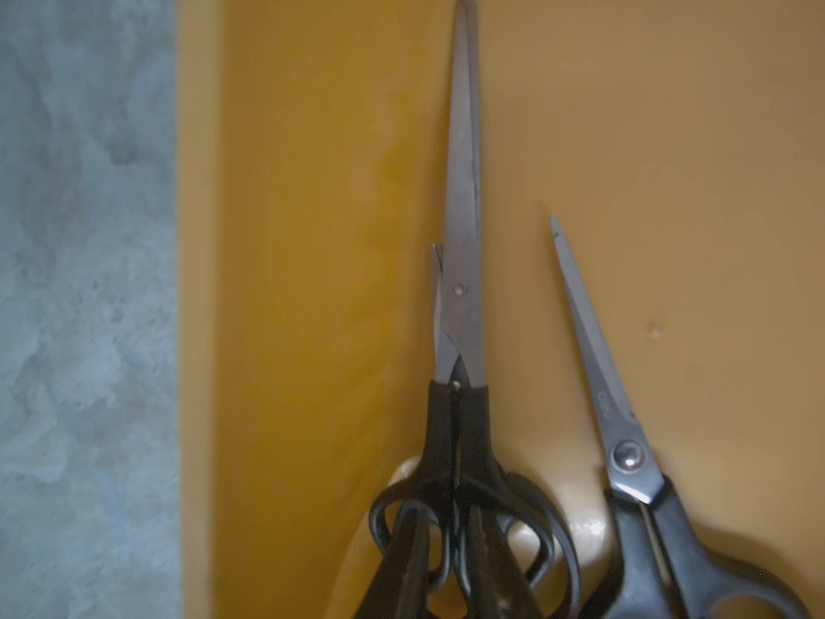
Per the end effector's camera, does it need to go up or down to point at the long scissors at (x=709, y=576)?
down

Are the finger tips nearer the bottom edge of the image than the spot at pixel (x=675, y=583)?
no

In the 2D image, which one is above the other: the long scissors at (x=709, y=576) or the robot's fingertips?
the robot's fingertips

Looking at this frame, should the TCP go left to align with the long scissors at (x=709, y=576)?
no

